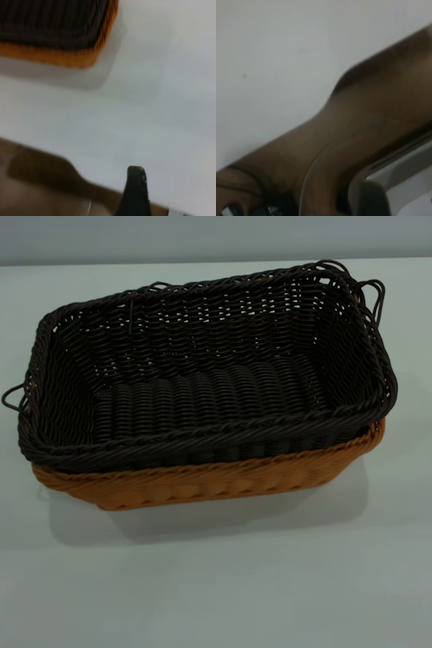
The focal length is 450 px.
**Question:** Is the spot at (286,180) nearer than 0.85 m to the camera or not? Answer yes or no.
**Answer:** no

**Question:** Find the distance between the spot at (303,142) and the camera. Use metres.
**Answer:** Maybe 1.29 m.

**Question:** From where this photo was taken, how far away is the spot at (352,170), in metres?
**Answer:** Its depth is about 1.31 m.

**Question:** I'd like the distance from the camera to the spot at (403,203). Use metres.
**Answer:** Its depth is about 0.94 m.

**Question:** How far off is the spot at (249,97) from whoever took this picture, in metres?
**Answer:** The camera is 0.42 m from the spot at (249,97).

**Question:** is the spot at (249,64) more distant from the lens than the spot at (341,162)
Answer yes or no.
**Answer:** no

